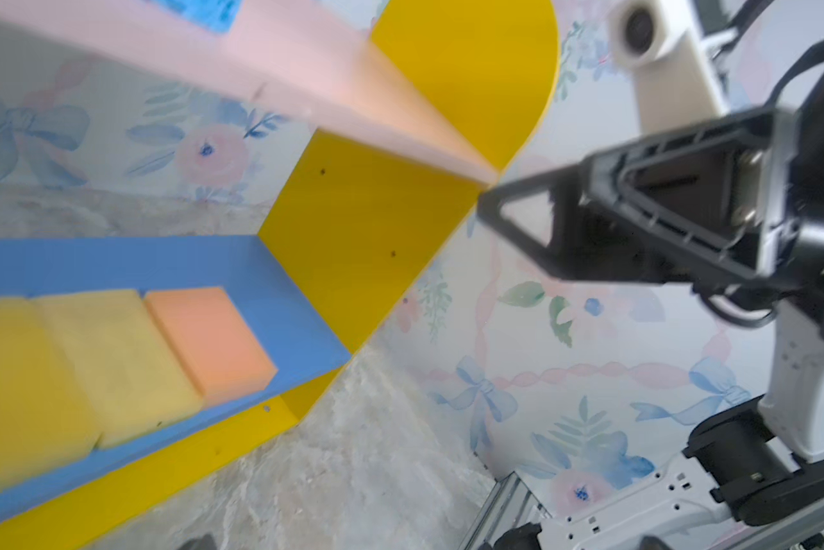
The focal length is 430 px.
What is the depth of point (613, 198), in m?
0.17
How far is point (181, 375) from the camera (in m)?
0.34
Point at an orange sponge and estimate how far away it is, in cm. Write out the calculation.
Pixel: (230, 368)
Opposite edges: (185, 289), (244, 395)
Size in pixels = √((244 - 185)² + (395 - 289)²) = 121 px
True size ≈ 10.3 cm
Depth = focal length · true size / size in pixels = 430 · 10.3 / 121 = 36.6 cm
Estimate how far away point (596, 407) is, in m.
0.77
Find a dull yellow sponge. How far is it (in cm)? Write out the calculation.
Pixel: (140, 392)
Opposite edges: (91, 292), (154, 429)
Size in pixels = √((154 - 91)² + (429 - 292)²) = 151 px
True size ≈ 11.6 cm
Depth = focal length · true size / size in pixels = 430 · 11.6 / 151 = 33.0 cm
